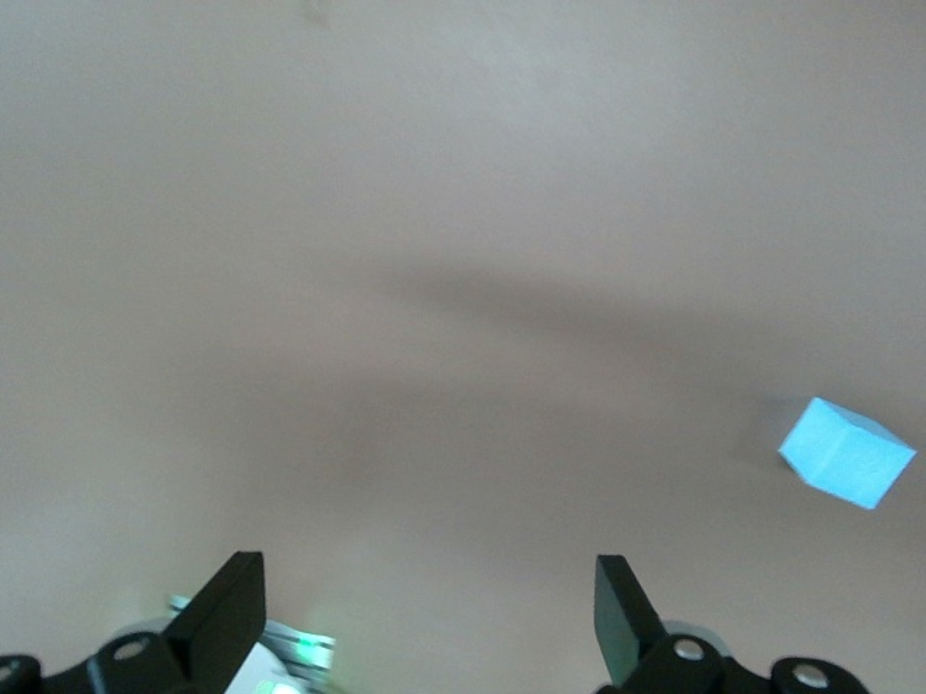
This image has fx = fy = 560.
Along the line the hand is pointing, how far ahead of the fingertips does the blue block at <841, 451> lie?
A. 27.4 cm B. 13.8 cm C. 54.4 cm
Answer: A
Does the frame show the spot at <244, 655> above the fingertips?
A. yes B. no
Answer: B
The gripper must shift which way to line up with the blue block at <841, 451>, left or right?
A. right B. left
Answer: A
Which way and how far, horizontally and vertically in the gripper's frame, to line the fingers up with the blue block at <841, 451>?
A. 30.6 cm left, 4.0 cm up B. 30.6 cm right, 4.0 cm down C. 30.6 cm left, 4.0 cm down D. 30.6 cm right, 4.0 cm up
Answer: B
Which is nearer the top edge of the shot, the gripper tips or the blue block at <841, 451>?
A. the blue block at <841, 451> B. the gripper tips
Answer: A
